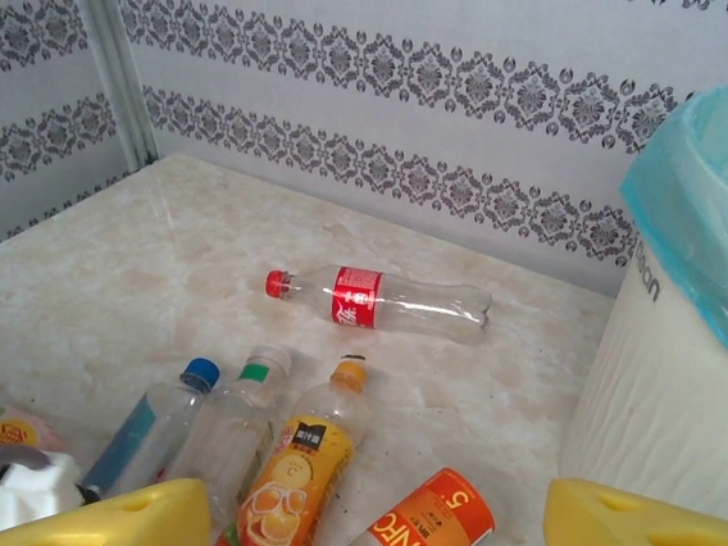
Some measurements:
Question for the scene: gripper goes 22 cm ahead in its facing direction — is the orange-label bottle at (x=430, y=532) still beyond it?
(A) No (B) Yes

A

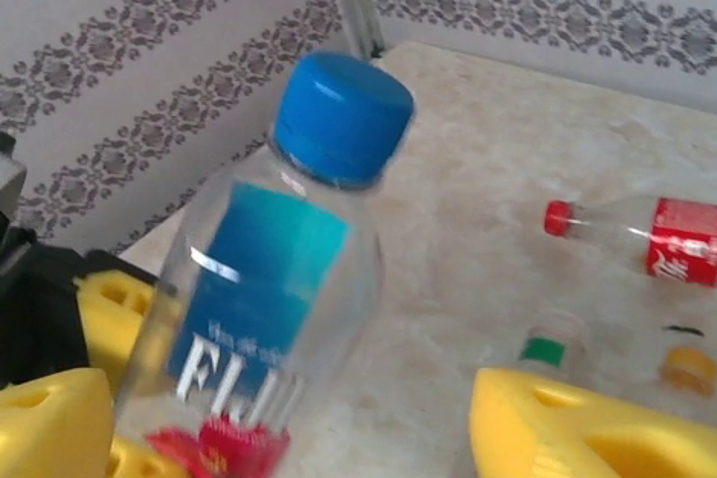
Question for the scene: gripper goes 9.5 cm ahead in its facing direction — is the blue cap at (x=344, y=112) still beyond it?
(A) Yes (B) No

B

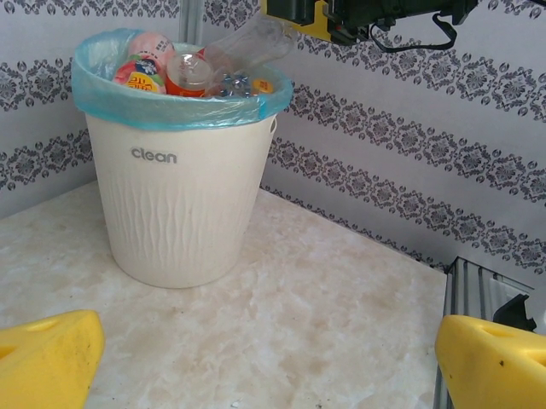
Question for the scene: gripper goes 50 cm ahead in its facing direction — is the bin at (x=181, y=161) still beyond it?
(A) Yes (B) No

B

